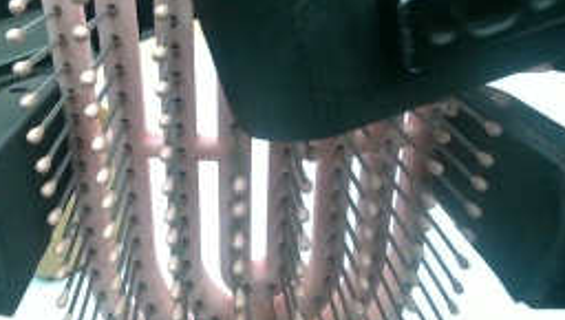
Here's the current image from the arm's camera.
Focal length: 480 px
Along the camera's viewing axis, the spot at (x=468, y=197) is 9 centimetres out.
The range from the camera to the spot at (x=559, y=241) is 7 centimetres.
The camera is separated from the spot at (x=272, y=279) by 9 centimetres.
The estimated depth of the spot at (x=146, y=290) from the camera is 9 centimetres.
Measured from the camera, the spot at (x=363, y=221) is 9 centimetres away.
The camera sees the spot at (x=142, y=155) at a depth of 8 centimetres.
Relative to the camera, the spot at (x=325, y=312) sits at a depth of 10 centimetres.
